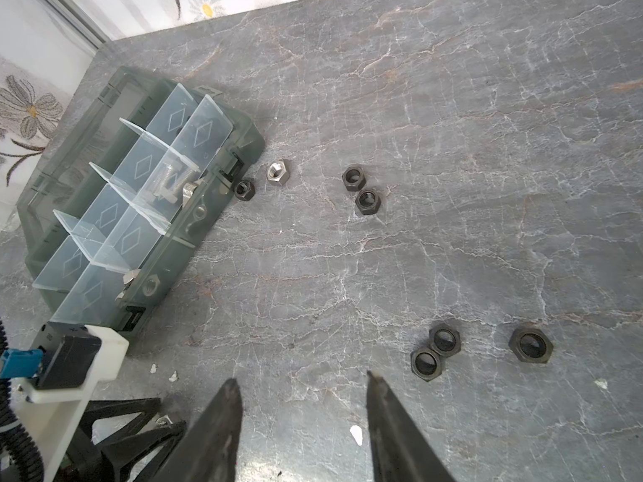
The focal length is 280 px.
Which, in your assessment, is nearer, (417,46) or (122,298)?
(122,298)

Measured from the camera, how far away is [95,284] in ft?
1.008

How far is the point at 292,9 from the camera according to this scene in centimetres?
41.0

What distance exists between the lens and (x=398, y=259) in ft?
0.844

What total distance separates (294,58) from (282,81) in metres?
0.037

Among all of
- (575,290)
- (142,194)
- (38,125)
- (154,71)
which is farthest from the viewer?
(38,125)

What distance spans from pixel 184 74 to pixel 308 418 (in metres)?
0.494

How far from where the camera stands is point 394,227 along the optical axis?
0.876 feet

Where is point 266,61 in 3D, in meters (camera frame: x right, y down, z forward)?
(-0.079, -0.238, 0.392)

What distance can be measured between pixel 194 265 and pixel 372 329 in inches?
8.28

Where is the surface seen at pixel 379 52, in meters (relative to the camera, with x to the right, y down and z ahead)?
(0.067, -0.208, 0.335)

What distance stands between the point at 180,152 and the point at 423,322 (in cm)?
30.2

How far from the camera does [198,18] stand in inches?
20.22

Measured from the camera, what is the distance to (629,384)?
19.4 cm

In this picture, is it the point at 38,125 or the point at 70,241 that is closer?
the point at 70,241

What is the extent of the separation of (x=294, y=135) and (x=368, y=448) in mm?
295

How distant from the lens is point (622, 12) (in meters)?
0.265

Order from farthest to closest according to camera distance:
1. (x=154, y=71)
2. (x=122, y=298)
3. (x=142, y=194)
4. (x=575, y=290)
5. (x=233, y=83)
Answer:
(x=154, y=71) → (x=233, y=83) → (x=142, y=194) → (x=122, y=298) → (x=575, y=290)

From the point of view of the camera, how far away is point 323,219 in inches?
11.46

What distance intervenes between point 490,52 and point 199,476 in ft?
1.230

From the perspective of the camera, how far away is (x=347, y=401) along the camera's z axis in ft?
0.773

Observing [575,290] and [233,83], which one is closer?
[575,290]

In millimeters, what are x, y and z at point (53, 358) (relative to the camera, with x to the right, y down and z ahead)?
(-162, 66, 163)
